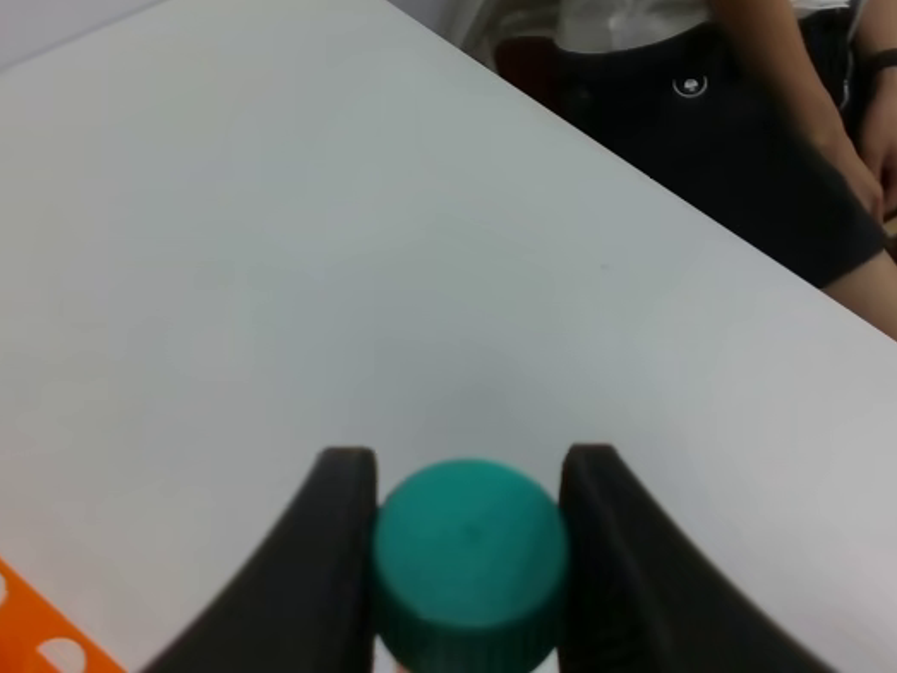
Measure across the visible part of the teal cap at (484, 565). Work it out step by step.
Actual size ≈ 2.0 cm
Edge pixels: (373, 565), (568, 565)
Apparent size = 568 − 373 = 195 px
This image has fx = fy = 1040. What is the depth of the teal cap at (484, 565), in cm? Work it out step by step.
Distance = focal length × actual size ÷ apparent size = 1040 × 2.0 ÷ 195 = 10.7 cm
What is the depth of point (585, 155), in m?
0.644
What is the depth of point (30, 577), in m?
0.374
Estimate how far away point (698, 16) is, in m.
0.951
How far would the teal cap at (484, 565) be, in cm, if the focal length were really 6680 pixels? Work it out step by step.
Distance = focal length × actual size ÷ apparent size = 6680 × 2.0 ÷ 195 = 68.5 cm
